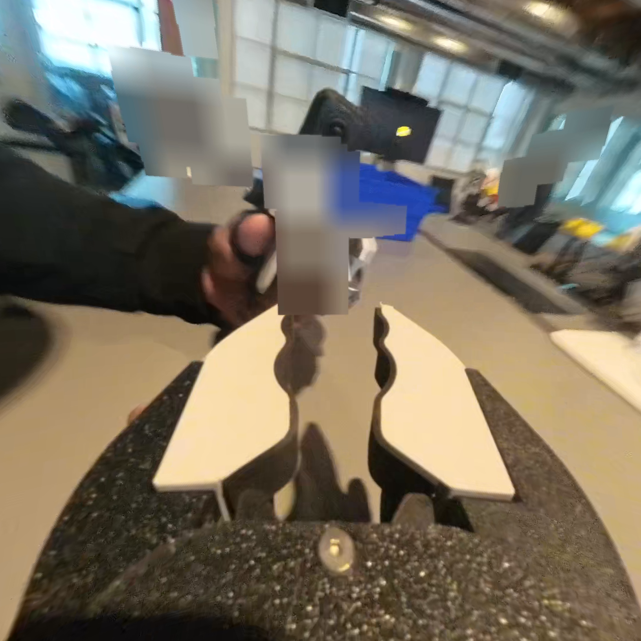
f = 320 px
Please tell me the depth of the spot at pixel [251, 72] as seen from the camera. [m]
Approx. 5.112 m
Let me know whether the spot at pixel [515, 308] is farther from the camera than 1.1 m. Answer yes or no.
No
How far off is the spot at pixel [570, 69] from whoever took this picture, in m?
Approx. 4.614 m
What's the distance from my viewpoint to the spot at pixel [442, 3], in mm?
Approx. 4055 mm
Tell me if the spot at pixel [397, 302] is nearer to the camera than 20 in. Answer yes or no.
Yes
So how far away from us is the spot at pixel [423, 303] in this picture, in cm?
Approx. 41.2 cm
